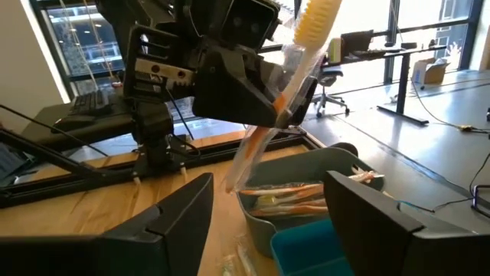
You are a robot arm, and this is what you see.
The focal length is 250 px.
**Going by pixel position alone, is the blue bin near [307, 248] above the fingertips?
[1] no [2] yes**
[1] no

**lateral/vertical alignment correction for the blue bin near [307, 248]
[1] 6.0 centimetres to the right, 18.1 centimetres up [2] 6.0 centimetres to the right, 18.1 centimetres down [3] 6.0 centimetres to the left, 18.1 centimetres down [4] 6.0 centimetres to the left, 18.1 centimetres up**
[2] 6.0 centimetres to the right, 18.1 centimetres down

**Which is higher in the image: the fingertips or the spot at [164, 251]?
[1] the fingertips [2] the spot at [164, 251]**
[1] the fingertips

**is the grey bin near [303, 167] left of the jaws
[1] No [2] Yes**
[1] No

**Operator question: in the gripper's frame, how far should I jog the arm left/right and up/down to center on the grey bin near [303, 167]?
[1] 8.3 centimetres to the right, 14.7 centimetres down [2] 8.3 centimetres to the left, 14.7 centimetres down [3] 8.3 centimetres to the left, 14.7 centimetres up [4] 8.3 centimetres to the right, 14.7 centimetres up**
[1] 8.3 centimetres to the right, 14.7 centimetres down

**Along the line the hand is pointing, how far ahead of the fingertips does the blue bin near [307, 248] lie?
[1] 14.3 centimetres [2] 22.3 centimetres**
[1] 14.3 centimetres

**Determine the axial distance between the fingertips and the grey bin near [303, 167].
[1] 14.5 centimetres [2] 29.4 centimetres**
[2] 29.4 centimetres

